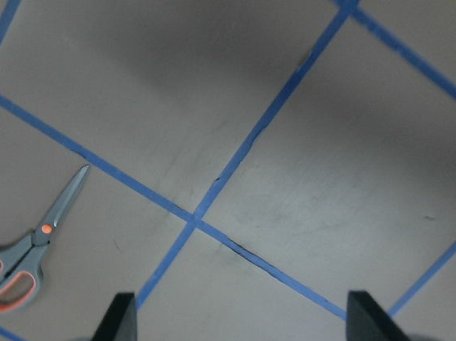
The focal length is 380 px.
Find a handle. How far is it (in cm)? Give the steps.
Location: (21, 285)
Edges: (13, 272), (36, 294)
Span in pixels = √((36 - 13)² + (294 - 272)²) = 32 px
Real span ≈ 3.3 cm
Depth = focal length × real span / span in pixels = 380 × 3.3 / 32 = 39.2 cm
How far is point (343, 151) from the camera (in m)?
0.355
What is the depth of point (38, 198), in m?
0.375
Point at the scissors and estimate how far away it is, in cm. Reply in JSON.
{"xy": [10, 269], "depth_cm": 39.0}
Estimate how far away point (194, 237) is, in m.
0.383
